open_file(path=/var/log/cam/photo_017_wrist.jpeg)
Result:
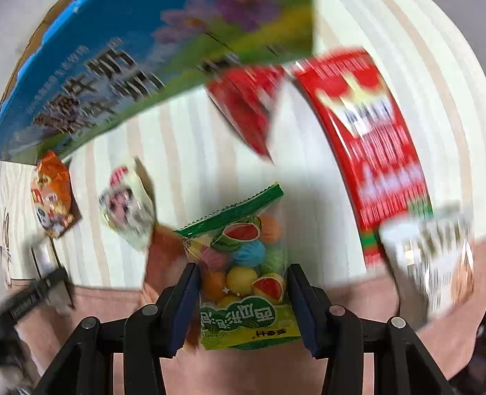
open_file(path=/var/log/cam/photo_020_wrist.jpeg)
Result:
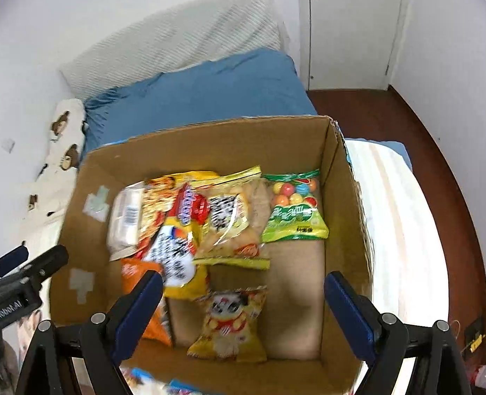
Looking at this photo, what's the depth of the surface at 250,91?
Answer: 65.4 cm, roughly.
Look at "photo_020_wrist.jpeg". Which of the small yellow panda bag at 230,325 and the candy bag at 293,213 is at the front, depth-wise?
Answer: The small yellow panda bag is closer.
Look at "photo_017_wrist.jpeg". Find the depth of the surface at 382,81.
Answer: 11.5 cm from the camera.
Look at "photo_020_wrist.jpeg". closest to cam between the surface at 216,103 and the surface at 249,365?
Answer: I'd say the surface at 249,365.
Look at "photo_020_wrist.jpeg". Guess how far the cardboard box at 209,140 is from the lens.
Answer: I'd estimate 22.5 cm.
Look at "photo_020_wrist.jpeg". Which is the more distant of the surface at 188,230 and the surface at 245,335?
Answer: That's the surface at 188,230.
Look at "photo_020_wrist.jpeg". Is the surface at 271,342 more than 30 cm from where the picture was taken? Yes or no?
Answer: No.
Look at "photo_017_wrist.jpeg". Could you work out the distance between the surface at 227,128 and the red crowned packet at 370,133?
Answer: Best guess: 9.8 cm.
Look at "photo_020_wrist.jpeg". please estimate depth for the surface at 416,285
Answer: Approximately 18.8 cm.
